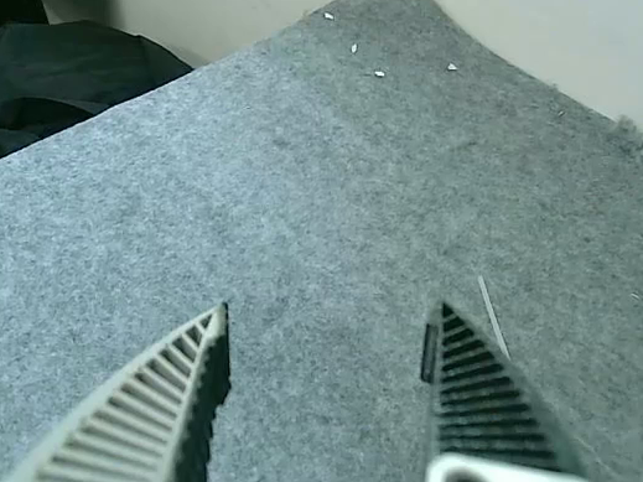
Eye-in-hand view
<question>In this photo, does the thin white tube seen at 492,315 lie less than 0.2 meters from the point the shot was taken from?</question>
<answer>no</answer>
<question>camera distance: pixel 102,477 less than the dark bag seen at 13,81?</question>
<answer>yes</answer>
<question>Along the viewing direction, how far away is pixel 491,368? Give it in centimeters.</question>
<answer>It's 10.3 centimeters away.</answer>
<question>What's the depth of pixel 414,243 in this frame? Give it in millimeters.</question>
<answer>Depth: 386 millimeters.</answer>
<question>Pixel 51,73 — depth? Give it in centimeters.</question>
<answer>Estimated at 64.8 centimeters.</answer>
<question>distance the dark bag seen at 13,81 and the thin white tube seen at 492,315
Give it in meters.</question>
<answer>Around 0.588 meters.</answer>
